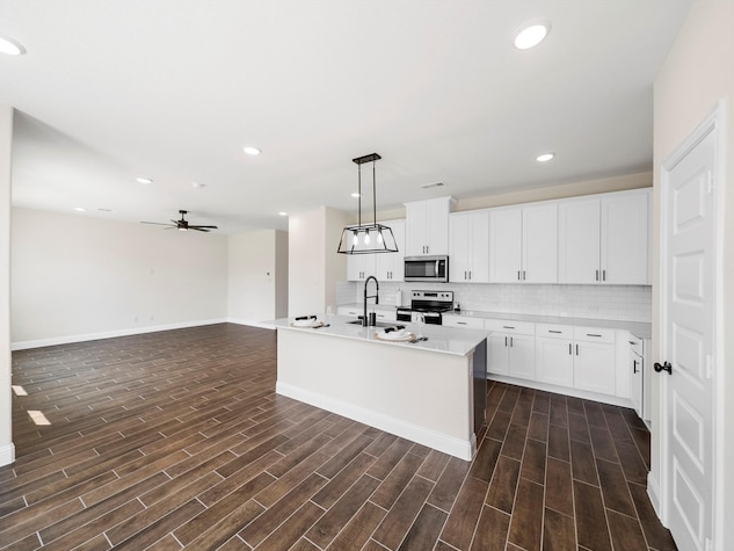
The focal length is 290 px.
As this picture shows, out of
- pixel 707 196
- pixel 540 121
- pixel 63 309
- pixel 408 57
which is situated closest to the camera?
pixel 707 196

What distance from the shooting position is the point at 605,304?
3828mm

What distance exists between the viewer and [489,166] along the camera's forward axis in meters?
3.44

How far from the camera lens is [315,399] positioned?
129 inches

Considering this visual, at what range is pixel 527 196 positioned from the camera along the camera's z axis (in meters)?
4.36

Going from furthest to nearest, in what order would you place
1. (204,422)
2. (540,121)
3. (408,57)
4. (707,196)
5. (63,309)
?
(63,309) → (204,422) → (540,121) → (408,57) → (707,196)

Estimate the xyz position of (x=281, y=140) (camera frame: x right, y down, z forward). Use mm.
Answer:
(-828, -1295, 2783)

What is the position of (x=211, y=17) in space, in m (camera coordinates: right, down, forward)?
(-0.77, -1.28, 1.44)

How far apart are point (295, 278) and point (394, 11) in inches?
201

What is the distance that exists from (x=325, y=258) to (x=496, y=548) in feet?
15.0

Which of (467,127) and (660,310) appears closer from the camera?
(660,310)

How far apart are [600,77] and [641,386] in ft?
9.46

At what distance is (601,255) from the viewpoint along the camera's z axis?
141 inches

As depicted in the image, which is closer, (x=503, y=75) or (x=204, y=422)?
(x=503, y=75)

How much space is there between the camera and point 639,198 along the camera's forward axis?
3361 mm

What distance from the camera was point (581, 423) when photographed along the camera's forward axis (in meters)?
2.91

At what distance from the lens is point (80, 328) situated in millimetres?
6389

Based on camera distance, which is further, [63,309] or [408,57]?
[63,309]

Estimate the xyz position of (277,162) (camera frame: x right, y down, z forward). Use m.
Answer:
(-1.03, -1.30, 3.33)

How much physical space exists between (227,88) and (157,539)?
2800 mm

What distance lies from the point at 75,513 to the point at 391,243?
4.65m

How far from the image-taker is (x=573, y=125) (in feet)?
8.24

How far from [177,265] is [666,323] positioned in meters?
9.41
